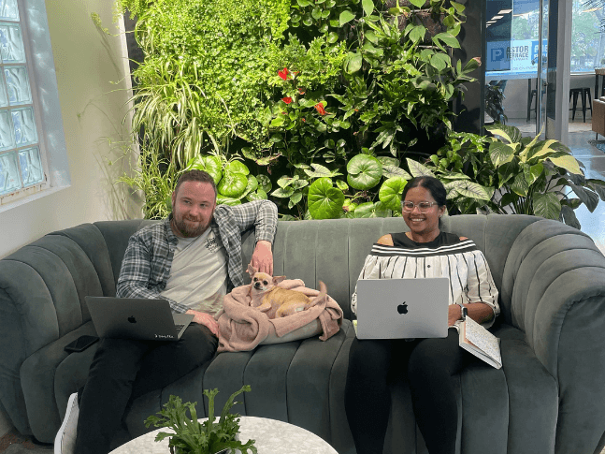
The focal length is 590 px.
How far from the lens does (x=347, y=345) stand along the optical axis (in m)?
2.36

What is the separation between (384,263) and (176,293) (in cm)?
93

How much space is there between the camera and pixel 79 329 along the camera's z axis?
8.65 feet

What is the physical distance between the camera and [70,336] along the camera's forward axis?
255 centimetres

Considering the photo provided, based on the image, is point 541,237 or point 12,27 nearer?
point 541,237

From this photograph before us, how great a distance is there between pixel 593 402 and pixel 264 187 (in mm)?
2430

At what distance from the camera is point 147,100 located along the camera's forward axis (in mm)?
3692

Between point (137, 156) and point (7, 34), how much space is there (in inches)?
47.8

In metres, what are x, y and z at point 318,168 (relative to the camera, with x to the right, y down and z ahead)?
(0.10, -0.37, 3.69)

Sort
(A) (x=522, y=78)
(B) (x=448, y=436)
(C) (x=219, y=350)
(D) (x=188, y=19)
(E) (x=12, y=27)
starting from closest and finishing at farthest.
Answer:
(B) (x=448, y=436) < (C) (x=219, y=350) < (E) (x=12, y=27) < (D) (x=188, y=19) < (A) (x=522, y=78)

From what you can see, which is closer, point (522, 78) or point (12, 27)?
point (12, 27)

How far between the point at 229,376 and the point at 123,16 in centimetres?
278

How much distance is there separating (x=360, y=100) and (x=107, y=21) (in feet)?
5.68

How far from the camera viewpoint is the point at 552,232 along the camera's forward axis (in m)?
2.46

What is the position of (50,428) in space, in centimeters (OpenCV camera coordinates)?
(-103, 82, 239)

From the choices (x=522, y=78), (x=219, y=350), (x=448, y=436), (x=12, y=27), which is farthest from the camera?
(x=522, y=78)

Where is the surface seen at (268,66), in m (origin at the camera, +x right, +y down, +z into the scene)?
(-0.21, -1.00, 3.66)

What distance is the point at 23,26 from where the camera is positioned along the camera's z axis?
10.00 feet

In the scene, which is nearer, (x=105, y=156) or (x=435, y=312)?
(x=435, y=312)

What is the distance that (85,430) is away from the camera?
1.98 meters

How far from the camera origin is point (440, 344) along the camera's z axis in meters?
2.06

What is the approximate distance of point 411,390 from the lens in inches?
78.7

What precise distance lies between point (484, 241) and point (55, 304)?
1.92 metres
